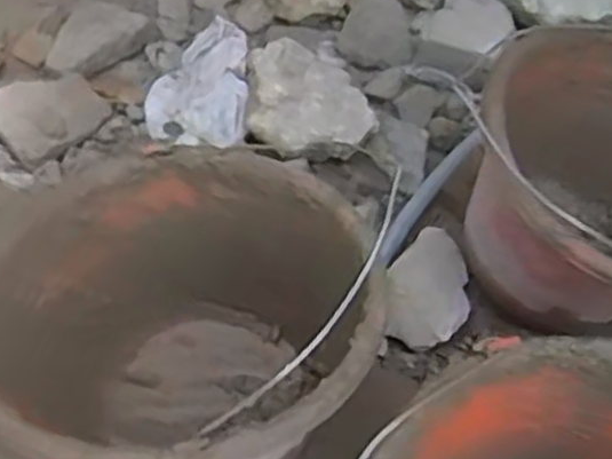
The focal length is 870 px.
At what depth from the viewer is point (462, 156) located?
2.662ft

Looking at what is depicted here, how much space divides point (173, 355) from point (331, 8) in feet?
1.471

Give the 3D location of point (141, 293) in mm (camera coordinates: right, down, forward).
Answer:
(-122, 48, 648)

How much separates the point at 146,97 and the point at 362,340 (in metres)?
0.468

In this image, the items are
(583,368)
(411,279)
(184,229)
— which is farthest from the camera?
(411,279)

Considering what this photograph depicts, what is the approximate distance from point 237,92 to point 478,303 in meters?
0.319

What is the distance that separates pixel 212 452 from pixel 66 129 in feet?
1.567

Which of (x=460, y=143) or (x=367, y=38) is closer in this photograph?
(x=460, y=143)

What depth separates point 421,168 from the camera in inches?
32.32

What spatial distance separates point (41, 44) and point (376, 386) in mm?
524

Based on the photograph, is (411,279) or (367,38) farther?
(367,38)

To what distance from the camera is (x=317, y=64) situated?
2.824 feet

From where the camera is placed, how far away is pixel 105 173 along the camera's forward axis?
585 millimetres

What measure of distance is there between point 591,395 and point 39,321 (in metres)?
0.368

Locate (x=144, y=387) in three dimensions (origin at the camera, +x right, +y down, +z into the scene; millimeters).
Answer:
(-121, 119, 656)

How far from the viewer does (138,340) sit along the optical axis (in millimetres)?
664

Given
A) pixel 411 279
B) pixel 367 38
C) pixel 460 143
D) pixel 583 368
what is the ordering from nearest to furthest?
pixel 583 368 < pixel 411 279 < pixel 460 143 < pixel 367 38

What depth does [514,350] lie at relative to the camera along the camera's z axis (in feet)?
1.621

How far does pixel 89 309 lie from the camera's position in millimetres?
627

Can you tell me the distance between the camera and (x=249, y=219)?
610mm

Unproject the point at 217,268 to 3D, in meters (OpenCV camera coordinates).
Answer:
(-0.066, 0.029, 0.656)

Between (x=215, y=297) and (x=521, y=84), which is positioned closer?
(x=215, y=297)

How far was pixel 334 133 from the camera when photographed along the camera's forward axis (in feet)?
2.686
